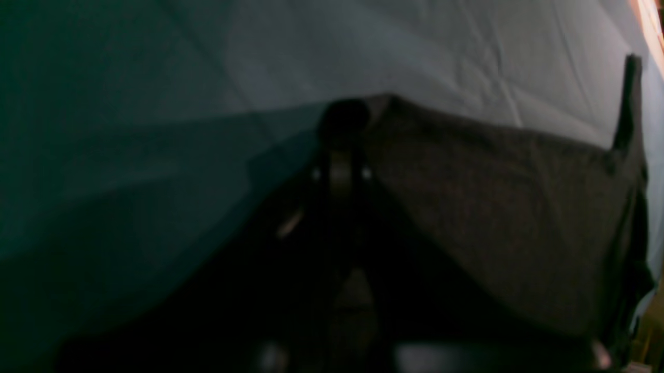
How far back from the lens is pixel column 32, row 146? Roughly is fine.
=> 7 cm
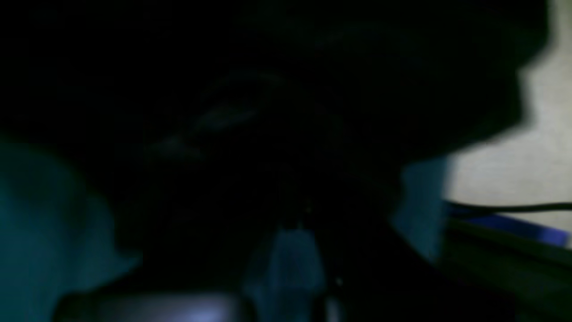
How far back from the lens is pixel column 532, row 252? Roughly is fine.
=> 16 cm
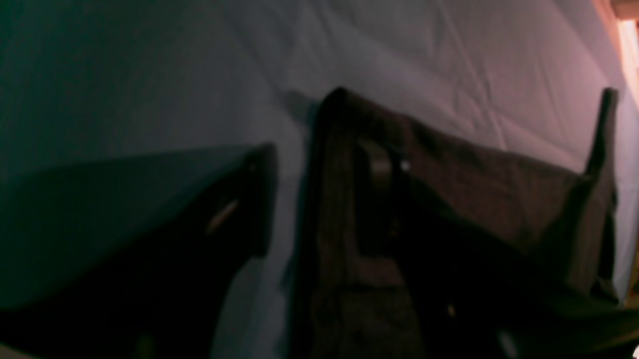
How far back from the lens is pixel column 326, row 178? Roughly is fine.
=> 14 cm
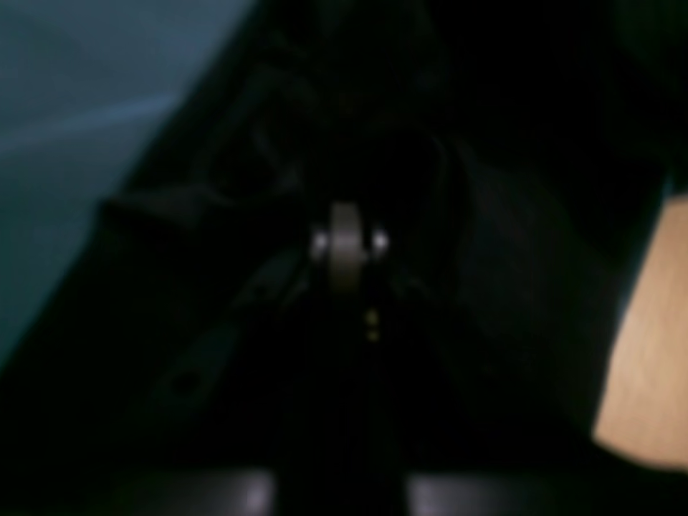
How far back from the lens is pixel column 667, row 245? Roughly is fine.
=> 124 cm
